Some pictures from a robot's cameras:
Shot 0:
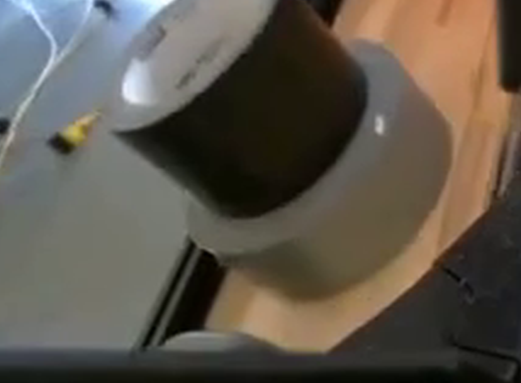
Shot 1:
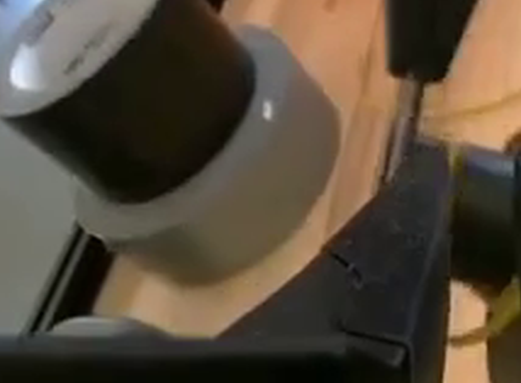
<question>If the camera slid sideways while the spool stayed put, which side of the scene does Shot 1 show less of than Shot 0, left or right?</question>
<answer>left</answer>
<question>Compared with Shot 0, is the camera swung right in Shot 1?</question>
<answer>yes</answer>
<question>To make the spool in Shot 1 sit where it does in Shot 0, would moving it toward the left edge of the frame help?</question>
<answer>no</answer>
